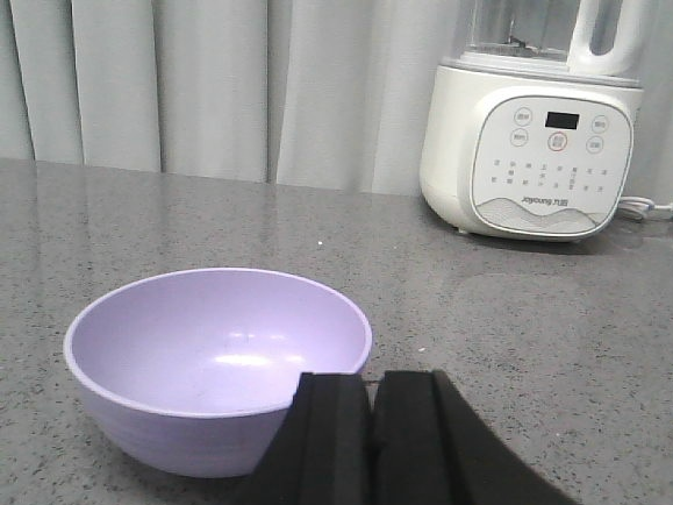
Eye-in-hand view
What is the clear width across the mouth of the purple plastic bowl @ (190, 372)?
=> ~0.13 m
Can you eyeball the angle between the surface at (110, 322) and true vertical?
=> ~27°
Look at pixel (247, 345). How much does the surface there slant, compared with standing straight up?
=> ~47°
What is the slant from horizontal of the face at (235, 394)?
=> ~7°
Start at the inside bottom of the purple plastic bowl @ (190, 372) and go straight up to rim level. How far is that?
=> ~0.05 m
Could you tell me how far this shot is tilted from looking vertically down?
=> ~69°
